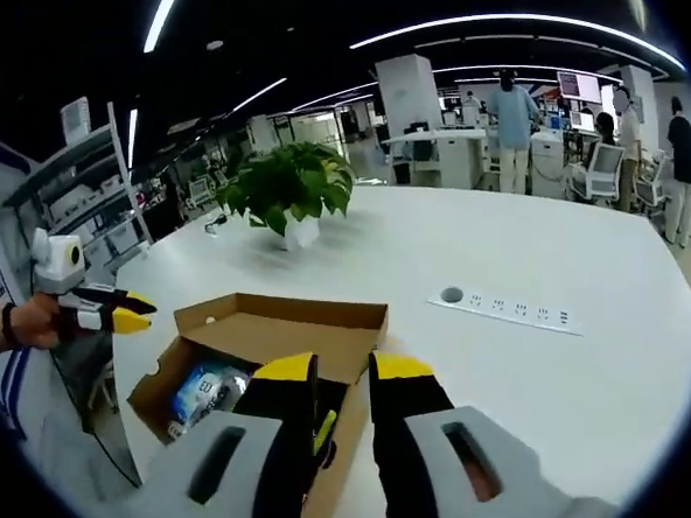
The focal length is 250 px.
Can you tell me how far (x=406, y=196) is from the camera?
871 millimetres

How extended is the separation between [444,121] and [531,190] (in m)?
3.097

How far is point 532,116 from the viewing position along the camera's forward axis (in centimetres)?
149.2

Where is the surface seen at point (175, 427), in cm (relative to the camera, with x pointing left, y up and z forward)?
(23.5, -24.2, 22.1)

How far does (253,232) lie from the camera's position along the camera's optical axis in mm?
902

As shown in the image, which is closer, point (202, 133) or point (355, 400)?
point (355, 400)

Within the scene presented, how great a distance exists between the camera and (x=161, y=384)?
0.257 meters

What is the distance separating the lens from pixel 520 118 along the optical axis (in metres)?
1.519

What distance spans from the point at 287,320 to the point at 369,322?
145 mm

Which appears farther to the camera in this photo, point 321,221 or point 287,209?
point 321,221

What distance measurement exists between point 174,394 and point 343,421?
28.9 cm

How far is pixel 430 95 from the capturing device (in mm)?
3931

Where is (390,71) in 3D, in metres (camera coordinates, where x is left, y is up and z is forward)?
(-0.928, 3.755, 3.853)

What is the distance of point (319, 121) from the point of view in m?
5.213

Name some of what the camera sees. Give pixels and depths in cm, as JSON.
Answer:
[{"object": "blue pouch", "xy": [201, 385], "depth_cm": 28.1}]

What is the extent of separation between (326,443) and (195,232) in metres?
1.322

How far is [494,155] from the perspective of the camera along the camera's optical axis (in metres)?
2.063

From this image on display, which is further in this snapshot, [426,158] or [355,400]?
[426,158]
